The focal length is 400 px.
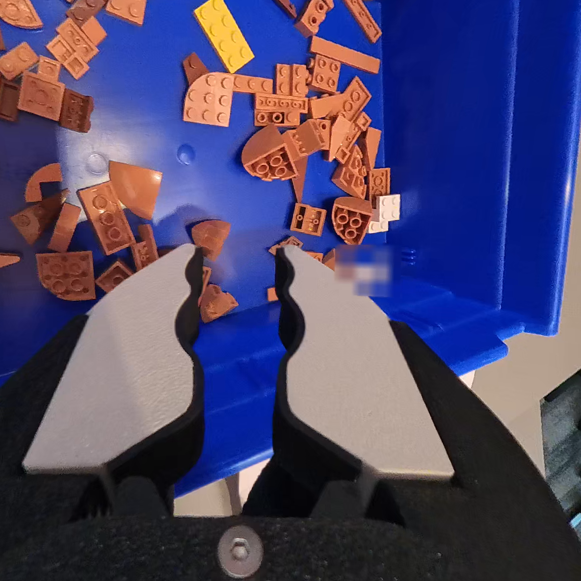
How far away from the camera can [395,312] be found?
0.228 meters

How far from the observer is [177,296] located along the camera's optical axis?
98mm

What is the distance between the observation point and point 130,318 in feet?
0.295

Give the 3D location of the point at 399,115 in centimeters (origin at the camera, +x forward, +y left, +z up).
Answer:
(24.4, -6.3, 10.6)

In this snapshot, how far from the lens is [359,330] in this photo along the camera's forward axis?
9.5 cm

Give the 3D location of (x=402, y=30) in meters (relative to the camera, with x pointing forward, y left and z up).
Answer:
(0.229, -0.061, 0.148)

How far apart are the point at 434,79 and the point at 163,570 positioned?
24.7cm

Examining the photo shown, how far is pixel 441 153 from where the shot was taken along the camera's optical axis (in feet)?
0.755

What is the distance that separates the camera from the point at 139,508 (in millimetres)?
56

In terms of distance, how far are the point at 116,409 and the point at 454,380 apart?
0.066m

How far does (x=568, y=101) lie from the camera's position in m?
0.181

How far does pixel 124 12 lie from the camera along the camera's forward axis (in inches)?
6.48

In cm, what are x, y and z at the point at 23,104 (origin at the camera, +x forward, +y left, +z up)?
(15.3, 11.5, 8.0)

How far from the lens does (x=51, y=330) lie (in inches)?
7.20
